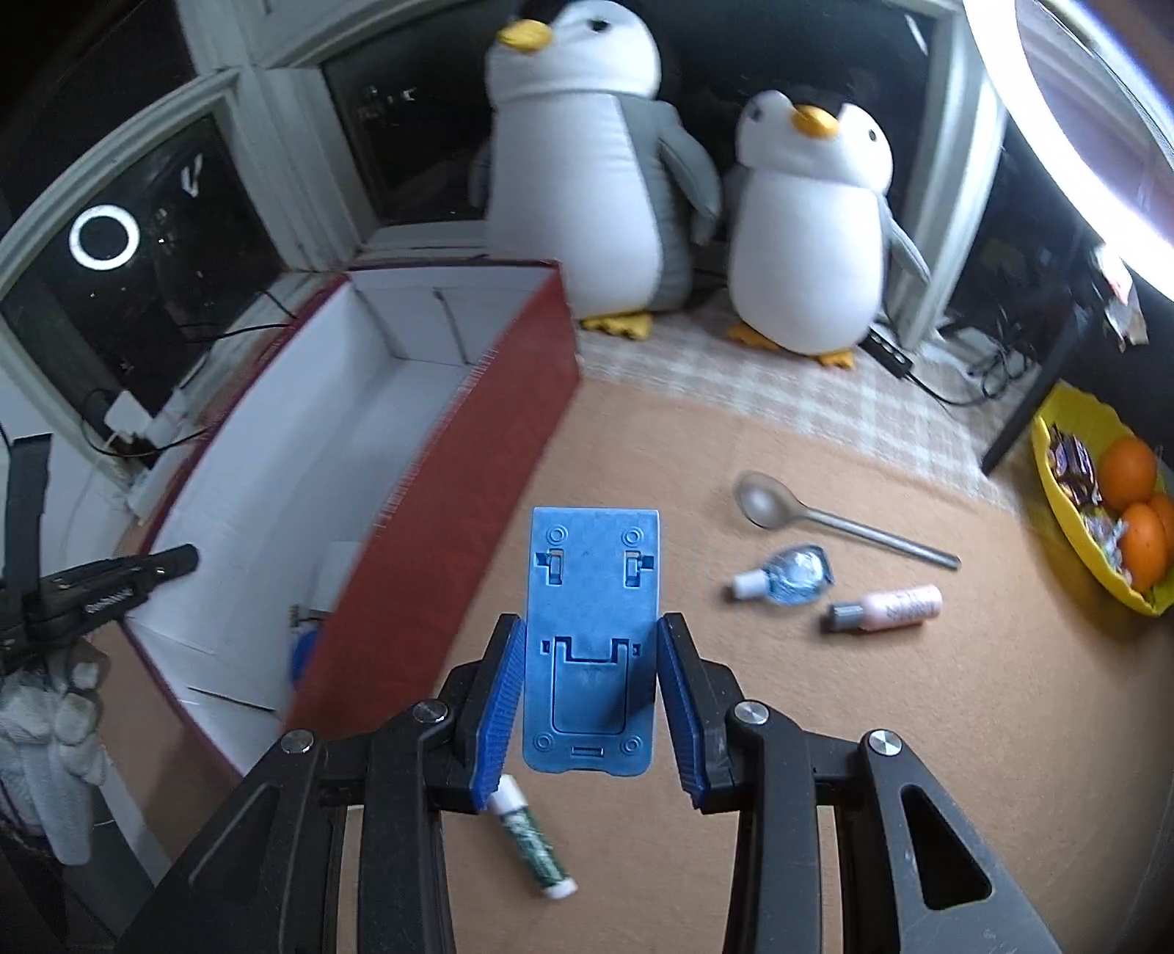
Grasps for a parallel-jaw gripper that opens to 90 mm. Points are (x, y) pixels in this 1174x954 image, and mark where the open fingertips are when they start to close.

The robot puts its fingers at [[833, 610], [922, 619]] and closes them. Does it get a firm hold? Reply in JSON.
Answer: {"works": false, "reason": "too_narrow"}

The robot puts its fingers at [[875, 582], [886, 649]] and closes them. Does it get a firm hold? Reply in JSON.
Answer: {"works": true}

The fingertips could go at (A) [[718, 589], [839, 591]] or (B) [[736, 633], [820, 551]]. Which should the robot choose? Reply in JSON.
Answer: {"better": "A", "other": "slips"}

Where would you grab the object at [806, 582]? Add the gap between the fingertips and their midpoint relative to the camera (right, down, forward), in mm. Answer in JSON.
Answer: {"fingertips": [[768, 542], [790, 622]], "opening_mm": 48, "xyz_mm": [105, 39, 233]}

